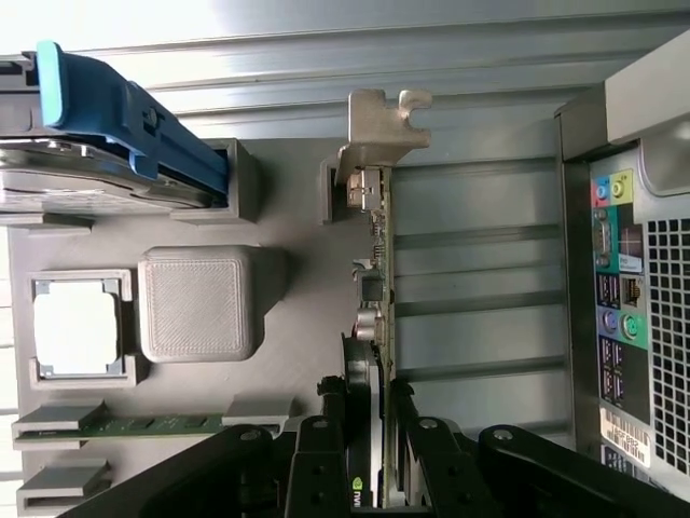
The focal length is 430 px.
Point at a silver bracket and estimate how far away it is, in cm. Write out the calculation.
Pixel: (382, 135)
Opposite edges: (348, 137), (429, 137)
Size in the image = 429 - 348 = 81 px
Actual size ≈ 2.3 cm
Distance from the camera = focal length × actual size / size in the image = 430 × 2.3 / 81 = 12.2 cm
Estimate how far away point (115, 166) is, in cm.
11.4
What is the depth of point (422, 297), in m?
0.250
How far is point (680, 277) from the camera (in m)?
0.175
